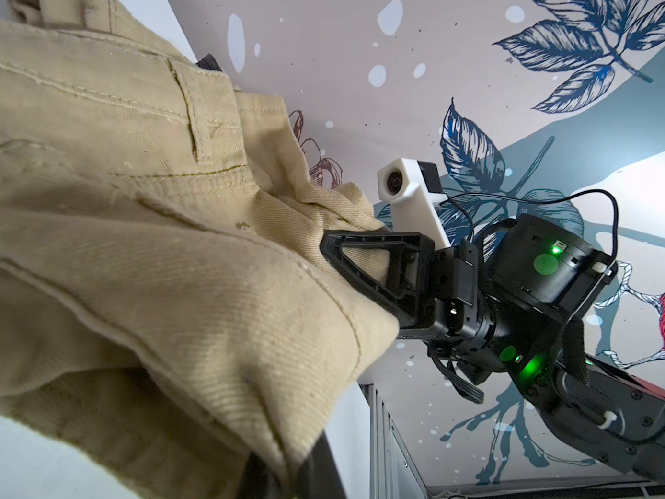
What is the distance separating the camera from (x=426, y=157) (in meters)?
0.464

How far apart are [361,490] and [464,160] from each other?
425 mm

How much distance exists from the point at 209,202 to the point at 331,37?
1.006ft

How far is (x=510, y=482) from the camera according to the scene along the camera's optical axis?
2.228ft

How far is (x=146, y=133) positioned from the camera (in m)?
0.182

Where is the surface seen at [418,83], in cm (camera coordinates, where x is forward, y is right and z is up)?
(42.8, 10.6, 20.0)

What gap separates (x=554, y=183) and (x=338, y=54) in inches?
12.63

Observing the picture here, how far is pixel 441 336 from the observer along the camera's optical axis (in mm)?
228

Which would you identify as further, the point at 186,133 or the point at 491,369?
the point at 491,369

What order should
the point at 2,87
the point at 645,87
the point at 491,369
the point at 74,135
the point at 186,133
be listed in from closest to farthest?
the point at 2,87
the point at 74,135
the point at 186,133
the point at 491,369
the point at 645,87

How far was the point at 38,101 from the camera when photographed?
0.124m

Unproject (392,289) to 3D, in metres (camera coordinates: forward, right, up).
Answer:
(0.230, 0.039, -0.025)

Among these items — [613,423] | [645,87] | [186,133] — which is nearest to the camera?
[186,133]

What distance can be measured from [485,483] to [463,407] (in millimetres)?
184

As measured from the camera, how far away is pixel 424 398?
2.066ft

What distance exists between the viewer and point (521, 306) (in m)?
0.283

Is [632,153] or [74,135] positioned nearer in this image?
[74,135]

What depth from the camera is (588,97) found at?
419 mm

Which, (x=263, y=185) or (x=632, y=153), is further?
(x=632, y=153)

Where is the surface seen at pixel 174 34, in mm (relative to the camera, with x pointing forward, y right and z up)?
(349, -186, 237)

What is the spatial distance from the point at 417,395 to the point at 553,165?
0.411m

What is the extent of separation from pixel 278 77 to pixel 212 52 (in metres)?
0.103

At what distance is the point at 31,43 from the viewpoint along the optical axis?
12.7 centimetres
